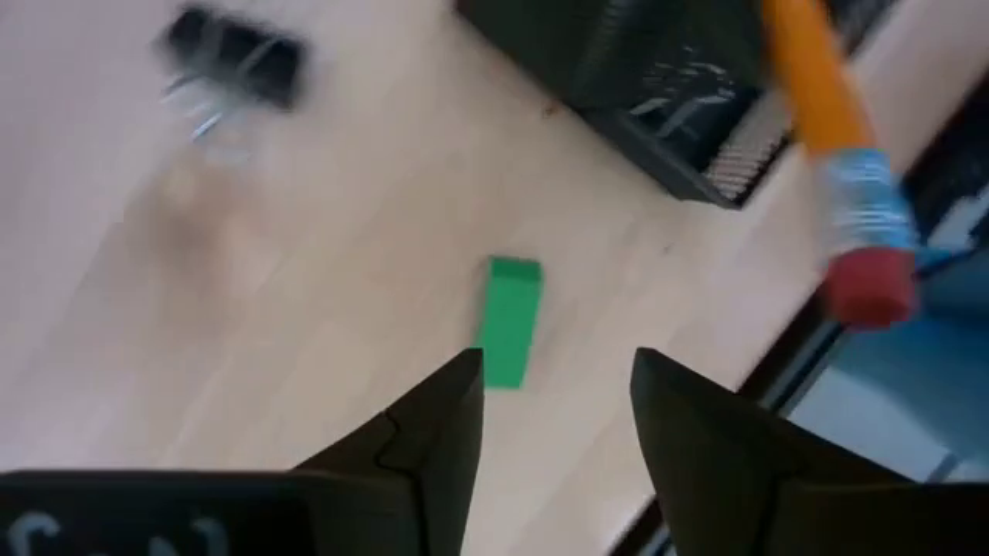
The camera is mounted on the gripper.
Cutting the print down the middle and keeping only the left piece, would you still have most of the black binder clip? yes
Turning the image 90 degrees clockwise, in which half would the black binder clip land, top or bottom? top
